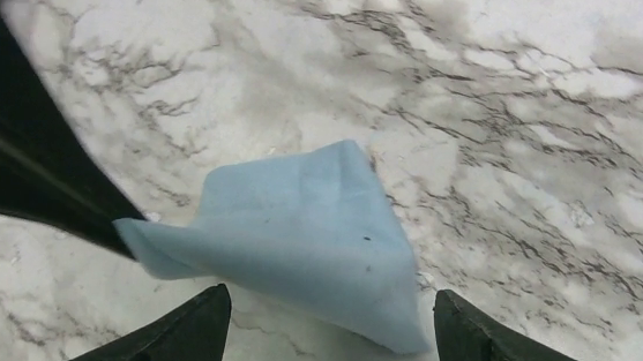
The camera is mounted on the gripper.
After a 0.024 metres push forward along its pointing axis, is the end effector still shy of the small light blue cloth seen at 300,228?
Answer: Yes.
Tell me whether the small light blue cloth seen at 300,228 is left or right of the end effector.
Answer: That's left.
